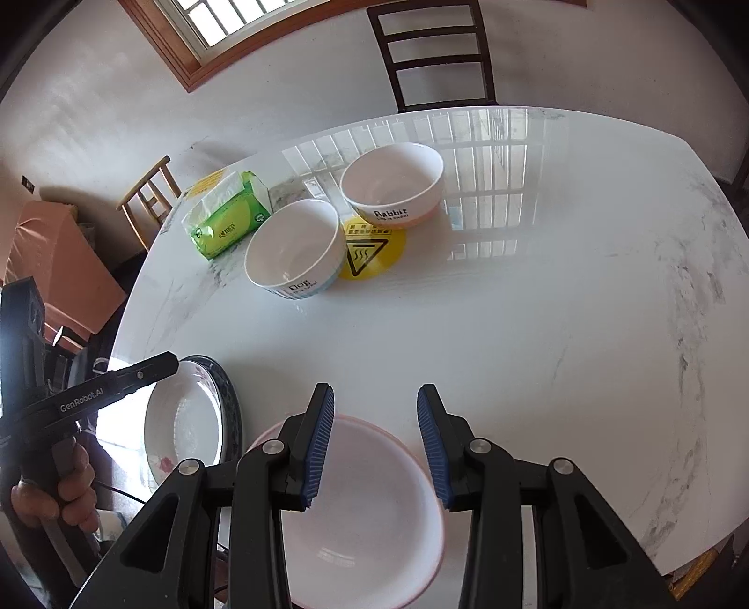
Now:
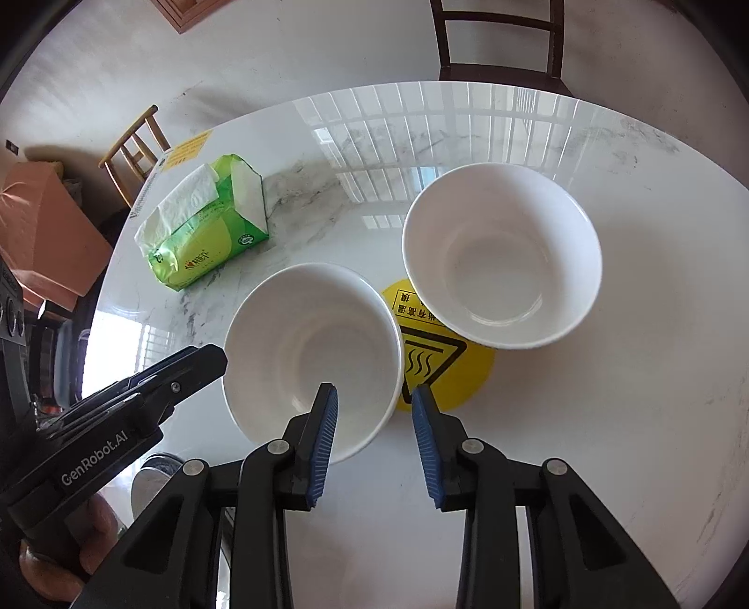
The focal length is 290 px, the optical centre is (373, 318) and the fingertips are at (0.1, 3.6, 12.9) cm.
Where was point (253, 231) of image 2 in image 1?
[264, 212]
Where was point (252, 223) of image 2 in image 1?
[264, 206]
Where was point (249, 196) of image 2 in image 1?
[261, 194]
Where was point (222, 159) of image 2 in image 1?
[243, 173]
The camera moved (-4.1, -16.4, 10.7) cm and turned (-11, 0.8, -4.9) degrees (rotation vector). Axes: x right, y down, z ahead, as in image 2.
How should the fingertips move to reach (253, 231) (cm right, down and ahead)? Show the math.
Same point in image 1: (264, 212)
Lens distortion: too large to triangulate
Depth by eye ≈ 24.1 cm
Right of the camera ≈ -10.9 cm
Down from the camera ≈ -8.0 cm
From the fingertips = (right, down, depth) - fingertips = (-10.9, -8.0, 24.1) - (0.1, 3.6, 12.9) = (-11.0, -11.6, 11.2) cm
Would closing now pinch that exact spot? no
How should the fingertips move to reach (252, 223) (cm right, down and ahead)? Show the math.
Same point in image 1: (264, 206)
Lens distortion: too large to triangulate
Depth by eye ≈ 23.5 cm
Right of the camera ≈ -10.9 cm
Down from the camera ≈ -8.6 cm
From the fingertips = (right, down, depth) - fingertips = (-10.9, -8.6, 23.5) - (0.1, 3.6, 12.9) = (-11.0, -12.2, 10.6) cm
Would closing now pinch that exact spot? no
